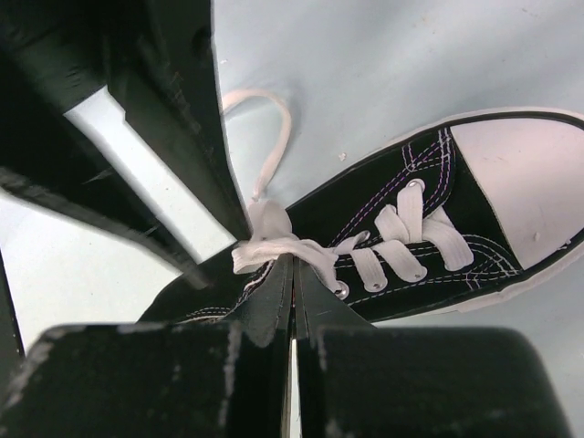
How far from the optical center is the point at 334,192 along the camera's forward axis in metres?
0.184

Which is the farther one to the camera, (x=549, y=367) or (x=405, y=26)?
(x=405, y=26)

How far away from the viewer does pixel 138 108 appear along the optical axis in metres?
0.119

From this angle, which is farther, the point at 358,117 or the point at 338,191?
the point at 358,117

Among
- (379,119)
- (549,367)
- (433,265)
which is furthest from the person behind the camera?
(379,119)

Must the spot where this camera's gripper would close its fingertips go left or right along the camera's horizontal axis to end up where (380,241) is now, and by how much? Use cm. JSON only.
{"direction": "right", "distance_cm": 3.6}

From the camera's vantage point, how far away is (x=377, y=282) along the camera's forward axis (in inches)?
5.48

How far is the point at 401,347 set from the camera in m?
0.033

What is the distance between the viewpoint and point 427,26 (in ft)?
0.675

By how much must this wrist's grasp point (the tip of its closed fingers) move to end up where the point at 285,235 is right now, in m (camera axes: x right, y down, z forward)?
(-0.004, -0.010, 0.012)

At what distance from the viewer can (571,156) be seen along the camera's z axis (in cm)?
13.6

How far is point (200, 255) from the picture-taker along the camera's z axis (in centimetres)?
24.4

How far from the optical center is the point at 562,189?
5.34 inches

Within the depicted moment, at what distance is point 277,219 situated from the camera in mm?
164

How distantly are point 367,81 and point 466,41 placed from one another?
57 mm

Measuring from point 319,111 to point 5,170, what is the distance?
0.180 m

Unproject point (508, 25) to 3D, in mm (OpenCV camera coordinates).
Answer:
(114, -106, 189)

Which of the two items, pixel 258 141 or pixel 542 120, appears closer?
pixel 542 120

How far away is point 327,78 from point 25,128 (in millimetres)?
186

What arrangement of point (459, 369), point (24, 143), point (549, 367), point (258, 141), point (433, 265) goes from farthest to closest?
point (258, 141) → point (549, 367) → point (433, 265) → point (24, 143) → point (459, 369)

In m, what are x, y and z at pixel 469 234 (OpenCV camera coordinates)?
(0.069, 0.005, 0.141)

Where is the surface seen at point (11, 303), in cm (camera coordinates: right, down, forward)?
(-25.2, 7.2, 31.2)

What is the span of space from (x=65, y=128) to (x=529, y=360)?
91mm

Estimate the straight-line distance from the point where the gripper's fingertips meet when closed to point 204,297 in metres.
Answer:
0.056

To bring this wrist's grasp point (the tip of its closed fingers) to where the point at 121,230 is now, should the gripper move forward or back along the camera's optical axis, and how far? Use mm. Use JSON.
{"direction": "back", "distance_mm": 51}

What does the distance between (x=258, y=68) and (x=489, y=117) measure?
0.155 m

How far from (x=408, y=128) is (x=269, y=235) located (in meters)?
0.106
